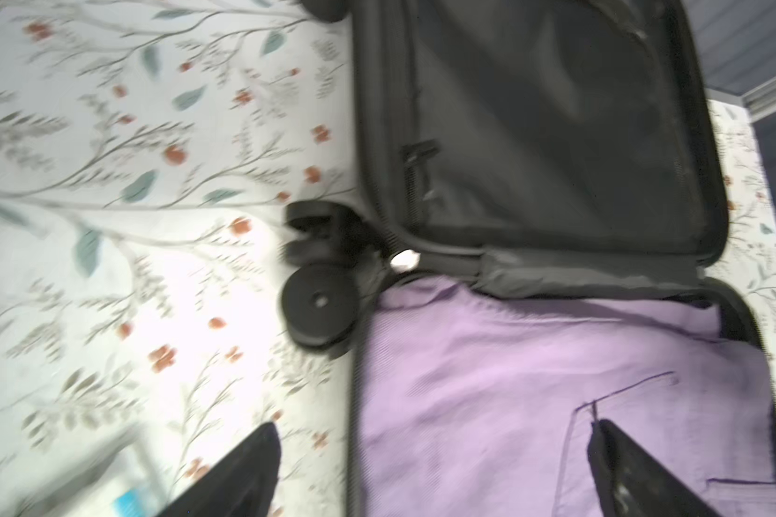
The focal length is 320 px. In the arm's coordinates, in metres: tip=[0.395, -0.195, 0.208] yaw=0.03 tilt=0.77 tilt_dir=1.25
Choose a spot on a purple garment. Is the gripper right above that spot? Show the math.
Purple garment: pixel (485, 374)
Spot straight below the gripper: (380, 395)
Gap right in the picture ≈ 0.068 m
Gap up in the picture ≈ 0.008 m
Picture right, in the arm's axes = (cos(yaw), sin(yaw)) = (cos(0.03), sin(0.03)) = (1.000, 0.030)
Picture up, in the arm's axes = (-sin(yaw), cos(yaw)) = (-0.030, 1.000)
Move = gap right · picture right + gap up · picture up = 0.068 · (1.000, 0.030) + 0.008 · (-0.030, 1.000) = (0.068, 0.010) m
Goal = tip + move = (0.395, -0.195) + (0.068, 0.010) = (0.463, -0.185) m
Length of the move = √(0.068² + 0.010²) = 0.069 m
Lined up (within 0.02 m)? 0.069 ≥ 0.02, so no
